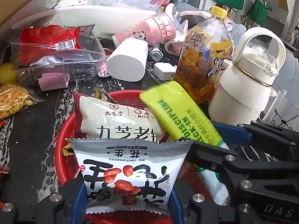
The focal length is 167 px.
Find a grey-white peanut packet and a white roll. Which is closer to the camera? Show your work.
Grey-white peanut packet: pixel (126, 170), depth ≈ 9.2 cm
White roll: pixel (126, 61), depth ≈ 32.0 cm
Compare the depths: 9.2 < 32.0
Closer to the camera: grey-white peanut packet
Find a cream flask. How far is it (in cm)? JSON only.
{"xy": [245, 91], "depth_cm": 19.7}
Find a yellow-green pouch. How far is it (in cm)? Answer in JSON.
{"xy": [177, 113], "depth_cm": 14.5}
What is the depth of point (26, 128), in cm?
22.8
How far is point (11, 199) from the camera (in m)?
0.147
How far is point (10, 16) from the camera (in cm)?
18.8
